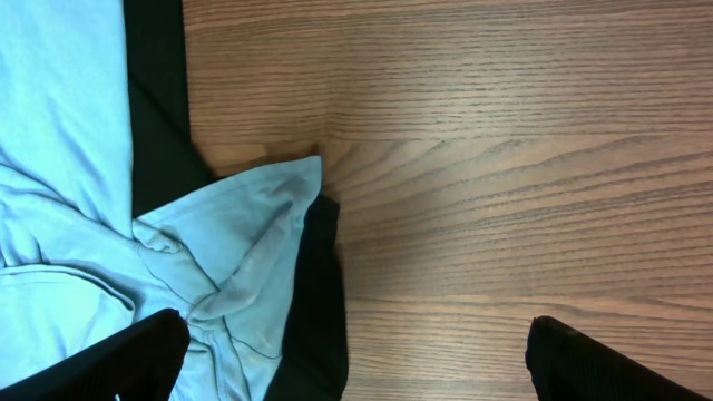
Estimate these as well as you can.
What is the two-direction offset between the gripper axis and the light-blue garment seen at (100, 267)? 8 in left, then 4 in down
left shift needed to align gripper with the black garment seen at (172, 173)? yes
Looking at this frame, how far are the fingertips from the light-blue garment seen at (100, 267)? 11 in
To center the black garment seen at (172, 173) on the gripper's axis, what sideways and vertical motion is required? 5 in left, then 1 in down
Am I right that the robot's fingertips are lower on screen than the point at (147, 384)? no
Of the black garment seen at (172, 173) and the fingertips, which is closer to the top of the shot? the black garment seen at (172, 173)
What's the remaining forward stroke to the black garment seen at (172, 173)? 7 in
